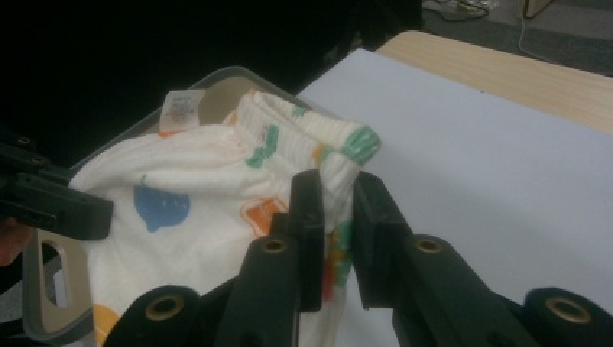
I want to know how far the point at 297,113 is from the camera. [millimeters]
126

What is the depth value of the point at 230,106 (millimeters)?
403

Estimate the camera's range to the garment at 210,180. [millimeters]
129

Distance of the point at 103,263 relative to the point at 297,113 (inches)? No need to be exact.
5

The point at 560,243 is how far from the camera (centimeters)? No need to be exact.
23

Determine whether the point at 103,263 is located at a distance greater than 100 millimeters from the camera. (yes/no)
Yes

